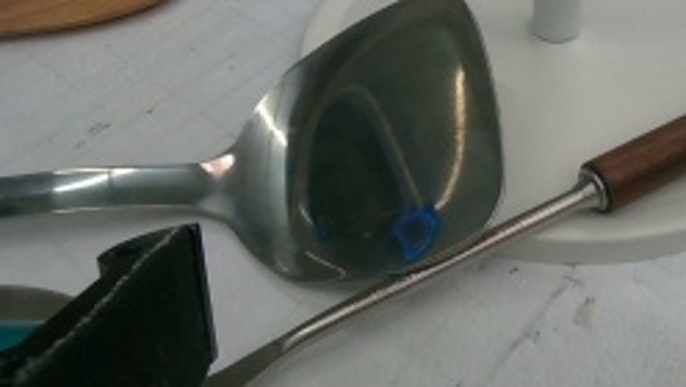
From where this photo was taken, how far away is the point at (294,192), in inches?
8 inches
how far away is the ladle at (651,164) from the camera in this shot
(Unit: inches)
6 inches
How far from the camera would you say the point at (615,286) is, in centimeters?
17 centimeters
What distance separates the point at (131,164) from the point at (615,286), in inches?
7 inches
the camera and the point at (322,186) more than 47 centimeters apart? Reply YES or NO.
NO
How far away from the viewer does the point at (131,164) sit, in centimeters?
24 centimeters
